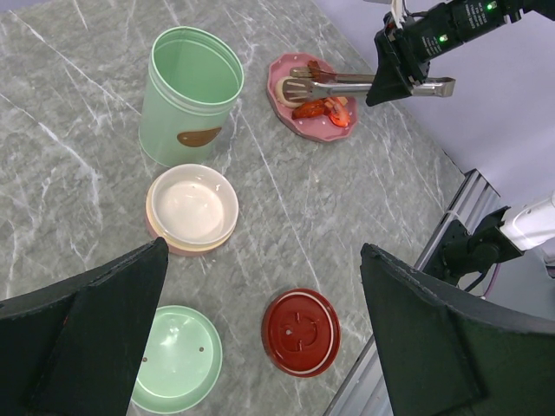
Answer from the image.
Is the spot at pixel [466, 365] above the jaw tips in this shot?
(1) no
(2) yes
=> (1) no
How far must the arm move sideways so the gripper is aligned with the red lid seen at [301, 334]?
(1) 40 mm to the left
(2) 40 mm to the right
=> (2) 40 mm to the right
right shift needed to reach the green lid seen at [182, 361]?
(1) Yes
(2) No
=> (2) No
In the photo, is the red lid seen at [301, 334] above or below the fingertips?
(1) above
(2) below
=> (2) below
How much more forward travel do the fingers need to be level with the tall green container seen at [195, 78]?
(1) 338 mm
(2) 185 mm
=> (1) 338 mm
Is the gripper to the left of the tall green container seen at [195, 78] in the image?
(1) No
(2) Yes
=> (1) No
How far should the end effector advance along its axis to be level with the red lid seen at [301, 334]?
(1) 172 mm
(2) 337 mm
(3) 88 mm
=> (3) 88 mm
